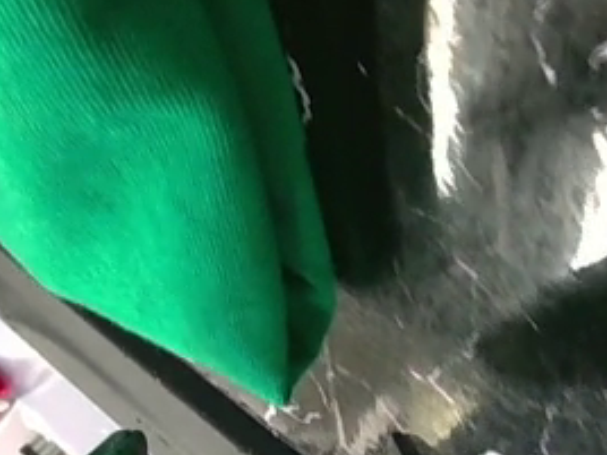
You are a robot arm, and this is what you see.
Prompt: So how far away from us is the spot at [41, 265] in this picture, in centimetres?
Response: Roughly 14.3 cm.

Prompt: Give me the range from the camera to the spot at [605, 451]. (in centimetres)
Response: Around 12.9 cm.

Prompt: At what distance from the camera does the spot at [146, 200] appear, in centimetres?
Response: Its depth is about 11.5 cm.

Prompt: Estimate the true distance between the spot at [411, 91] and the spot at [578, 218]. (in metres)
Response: Straight line: 0.025 m.

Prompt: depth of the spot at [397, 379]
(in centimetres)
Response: Roughly 16.7 cm.

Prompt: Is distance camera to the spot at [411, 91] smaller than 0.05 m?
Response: No

